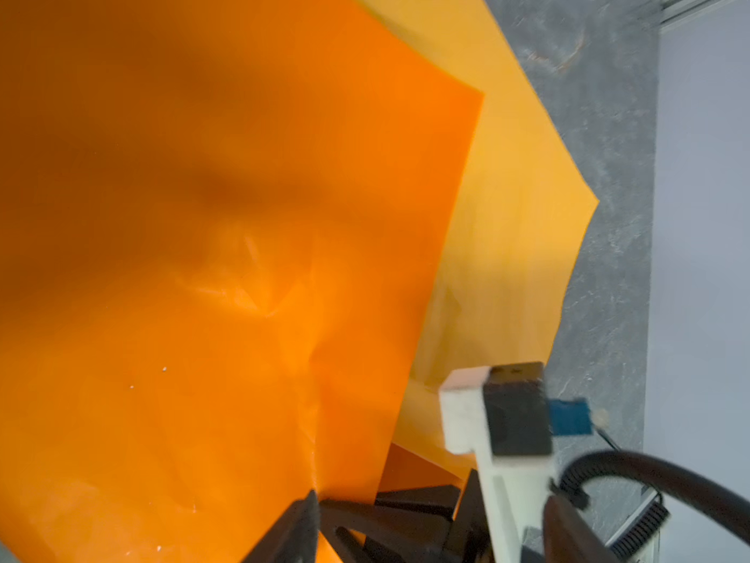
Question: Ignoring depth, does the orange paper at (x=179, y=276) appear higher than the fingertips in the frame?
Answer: Yes.

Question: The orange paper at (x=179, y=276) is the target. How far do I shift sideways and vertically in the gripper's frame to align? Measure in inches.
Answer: Left: 4.5 inches, then up: 1.0 inches.

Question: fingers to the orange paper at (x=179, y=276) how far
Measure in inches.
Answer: Roughly 6.1 inches.

